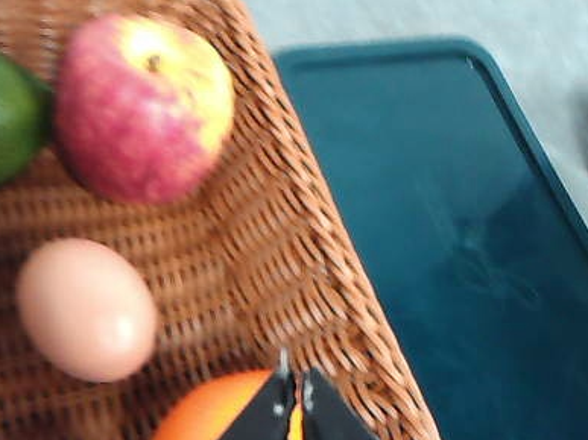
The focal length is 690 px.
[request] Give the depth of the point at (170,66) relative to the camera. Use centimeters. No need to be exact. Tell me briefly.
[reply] The camera is separated from the point at (170,66) by 27 cm.
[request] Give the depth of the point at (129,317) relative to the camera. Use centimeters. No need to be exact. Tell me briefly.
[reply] The camera is separated from the point at (129,317) by 25 cm.
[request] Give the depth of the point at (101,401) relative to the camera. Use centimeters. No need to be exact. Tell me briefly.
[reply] The camera is separated from the point at (101,401) by 27 cm.
